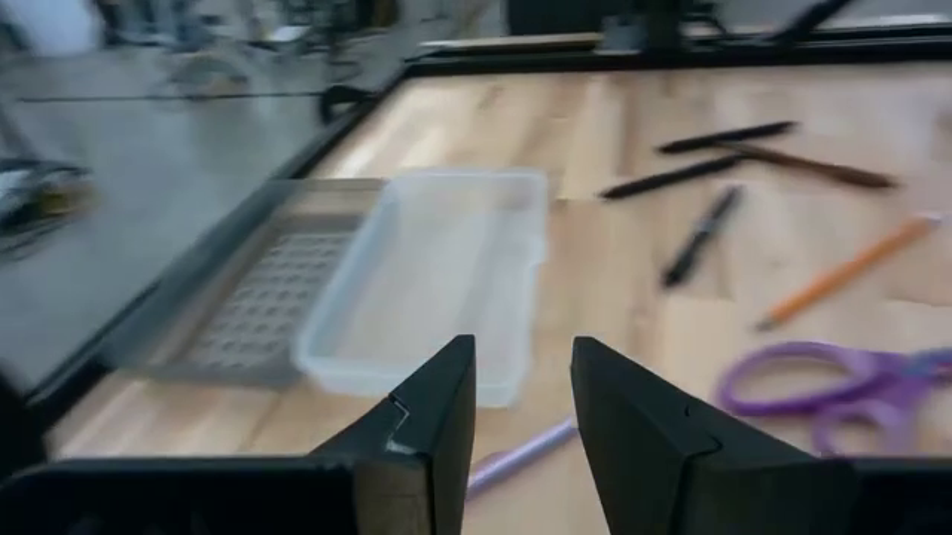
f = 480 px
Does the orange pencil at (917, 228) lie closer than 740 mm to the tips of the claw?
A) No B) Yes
B
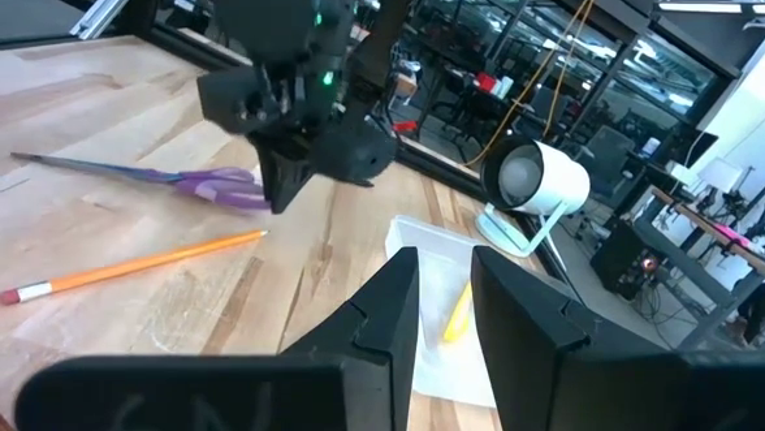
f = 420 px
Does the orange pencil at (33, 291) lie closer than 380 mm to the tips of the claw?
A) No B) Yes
B
